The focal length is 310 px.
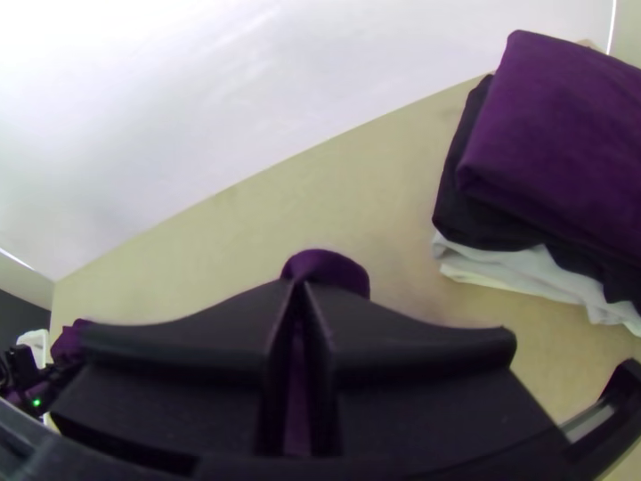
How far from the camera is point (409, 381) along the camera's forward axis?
4.1 centimetres

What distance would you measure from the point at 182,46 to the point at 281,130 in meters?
0.22

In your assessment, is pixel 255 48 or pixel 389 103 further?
pixel 389 103

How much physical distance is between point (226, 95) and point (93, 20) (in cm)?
23.9

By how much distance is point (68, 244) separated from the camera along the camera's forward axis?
63.7cm

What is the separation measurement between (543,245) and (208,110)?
18.15 inches

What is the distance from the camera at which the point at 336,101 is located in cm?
45.2

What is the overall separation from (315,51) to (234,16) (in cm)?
12.6

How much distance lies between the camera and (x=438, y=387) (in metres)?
0.04

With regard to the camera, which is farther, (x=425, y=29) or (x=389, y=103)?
(x=389, y=103)

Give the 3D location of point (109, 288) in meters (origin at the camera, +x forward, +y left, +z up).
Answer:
(0.441, 0.367, -0.095)

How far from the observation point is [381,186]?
12.35 inches

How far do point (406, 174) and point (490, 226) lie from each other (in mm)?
147

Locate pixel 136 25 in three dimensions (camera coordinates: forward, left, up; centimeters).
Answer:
(26.9, 23.8, 27.3)

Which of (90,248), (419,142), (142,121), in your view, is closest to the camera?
(419,142)

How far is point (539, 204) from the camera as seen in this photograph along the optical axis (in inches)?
5.52

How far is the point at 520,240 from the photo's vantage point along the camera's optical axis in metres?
0.17

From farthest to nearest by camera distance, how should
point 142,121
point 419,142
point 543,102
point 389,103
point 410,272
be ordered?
point 389,103
point 142,121
point 419,142
point 410,272
point 543,102

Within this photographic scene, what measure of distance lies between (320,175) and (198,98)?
23.2cm

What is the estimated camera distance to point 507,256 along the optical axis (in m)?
0.19

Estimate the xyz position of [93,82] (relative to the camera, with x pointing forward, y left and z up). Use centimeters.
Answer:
(31.5, 33.8, 22.5)

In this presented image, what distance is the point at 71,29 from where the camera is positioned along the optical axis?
231mm

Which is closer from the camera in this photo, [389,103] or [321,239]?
[321,239]
